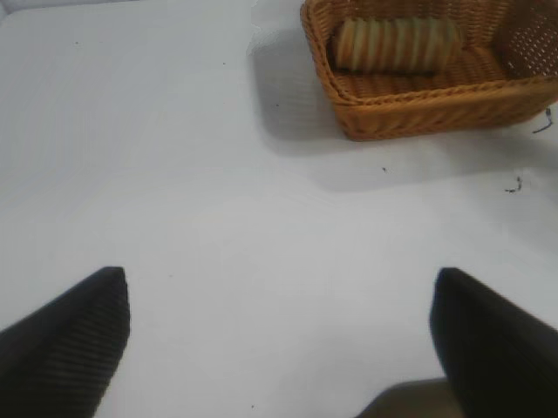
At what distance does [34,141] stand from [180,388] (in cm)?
29.5

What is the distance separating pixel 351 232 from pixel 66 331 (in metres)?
0.310

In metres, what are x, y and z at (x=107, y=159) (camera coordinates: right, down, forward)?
(-0.171, -0.036, 0.437)

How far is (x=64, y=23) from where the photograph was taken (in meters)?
0.572

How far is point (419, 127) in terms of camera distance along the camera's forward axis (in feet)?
1.411

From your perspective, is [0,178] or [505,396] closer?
[505,396]

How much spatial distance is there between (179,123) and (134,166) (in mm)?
67

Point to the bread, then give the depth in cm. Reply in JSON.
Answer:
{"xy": [396, 43], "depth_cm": 46.5}

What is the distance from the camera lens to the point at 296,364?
0.320 meters

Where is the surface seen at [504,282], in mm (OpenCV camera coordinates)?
(173, 67, 357)

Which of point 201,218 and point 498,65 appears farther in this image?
point 498,65

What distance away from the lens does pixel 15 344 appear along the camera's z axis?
82mm

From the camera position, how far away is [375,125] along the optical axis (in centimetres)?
41.3

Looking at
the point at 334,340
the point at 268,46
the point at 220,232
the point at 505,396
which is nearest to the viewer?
the point at 505,396

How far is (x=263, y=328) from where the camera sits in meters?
0.335

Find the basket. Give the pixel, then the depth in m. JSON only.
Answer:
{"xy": [419, 96], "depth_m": 0.378}

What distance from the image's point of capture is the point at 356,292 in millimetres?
352

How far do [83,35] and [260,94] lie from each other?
0.246 meters

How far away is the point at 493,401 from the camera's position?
0.094 m
